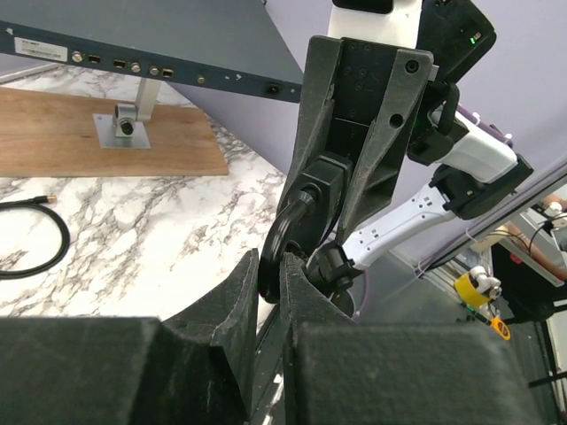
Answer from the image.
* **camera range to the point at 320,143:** 236 millimetres
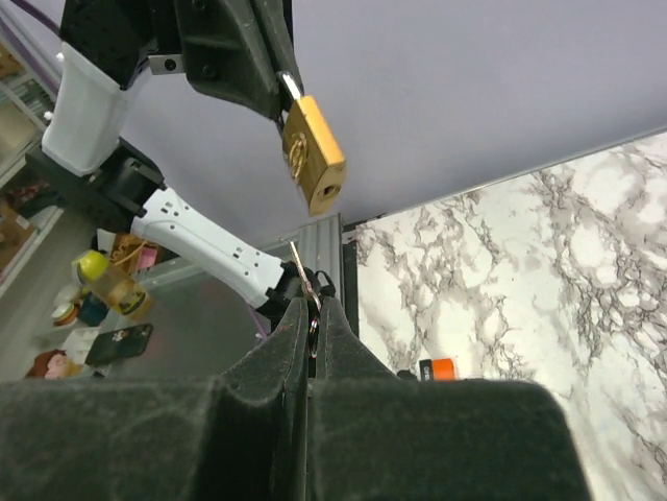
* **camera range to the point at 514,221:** 660 millimetres
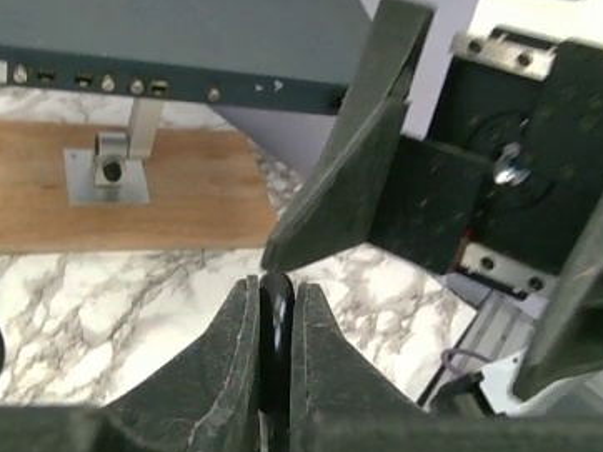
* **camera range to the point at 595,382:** 899 millimetres
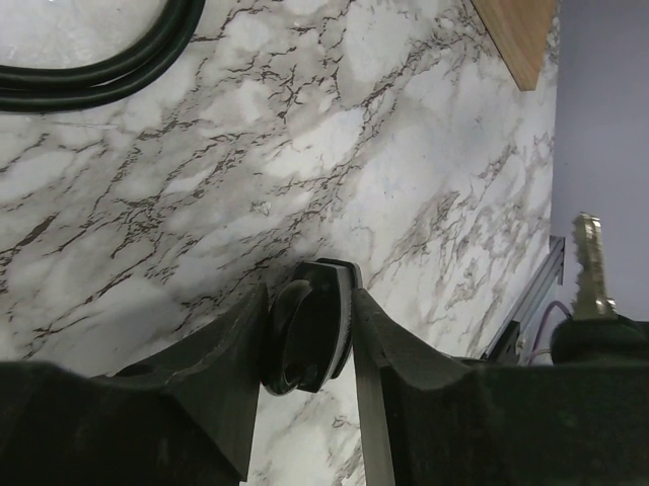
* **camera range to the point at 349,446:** 265 millimetres
